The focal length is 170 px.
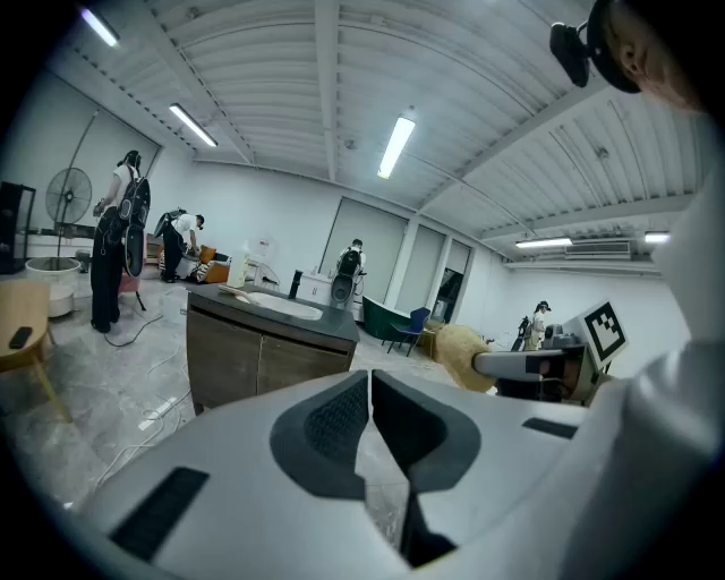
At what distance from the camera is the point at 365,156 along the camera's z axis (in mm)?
2428

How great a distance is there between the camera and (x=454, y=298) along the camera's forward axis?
412.9 centimetres

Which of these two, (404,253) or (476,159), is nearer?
(476,159)

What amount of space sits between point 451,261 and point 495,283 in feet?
4.890

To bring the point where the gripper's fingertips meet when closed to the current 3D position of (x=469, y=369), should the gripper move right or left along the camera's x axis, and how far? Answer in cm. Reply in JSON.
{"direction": "right", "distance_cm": 12.0}

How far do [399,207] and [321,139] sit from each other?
7.131 ft

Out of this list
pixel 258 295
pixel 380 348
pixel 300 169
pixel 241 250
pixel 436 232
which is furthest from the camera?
pixel 436 232

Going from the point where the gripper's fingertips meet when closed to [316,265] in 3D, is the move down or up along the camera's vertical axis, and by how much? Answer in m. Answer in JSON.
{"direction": "up", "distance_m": 0.522}

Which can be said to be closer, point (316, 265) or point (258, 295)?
point (258, 295)

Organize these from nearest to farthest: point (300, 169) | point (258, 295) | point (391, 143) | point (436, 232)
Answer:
1. point (258, 295)
2. point (391, 143)
3. point (300, 169)
4. point (436, 232)

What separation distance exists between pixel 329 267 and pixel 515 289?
4910 millimetres

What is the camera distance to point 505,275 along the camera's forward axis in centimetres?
406.1

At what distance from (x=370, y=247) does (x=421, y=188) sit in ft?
5.295

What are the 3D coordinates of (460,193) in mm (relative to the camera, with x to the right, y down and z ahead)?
(1641, -1645, 2533)

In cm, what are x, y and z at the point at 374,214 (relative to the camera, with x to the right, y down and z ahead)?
(19.3, -166.0, 370.4)

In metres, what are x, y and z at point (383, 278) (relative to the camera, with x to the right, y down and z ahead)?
(0.398, -0.217, 3.851)

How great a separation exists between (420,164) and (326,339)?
2857 millimetres

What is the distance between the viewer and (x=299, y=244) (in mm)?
3429

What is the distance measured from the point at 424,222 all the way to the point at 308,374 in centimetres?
399.2

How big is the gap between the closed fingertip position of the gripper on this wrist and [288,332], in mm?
636

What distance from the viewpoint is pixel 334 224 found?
11.812 ft

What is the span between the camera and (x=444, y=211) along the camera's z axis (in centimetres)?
334.4

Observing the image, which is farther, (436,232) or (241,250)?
(436,232)

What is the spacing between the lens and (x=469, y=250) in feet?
13.401

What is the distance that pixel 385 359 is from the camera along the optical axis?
231.9 cm

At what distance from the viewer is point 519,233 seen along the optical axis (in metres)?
2.609

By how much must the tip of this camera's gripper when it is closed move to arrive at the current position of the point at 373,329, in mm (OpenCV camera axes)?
(123, 684, 2872)
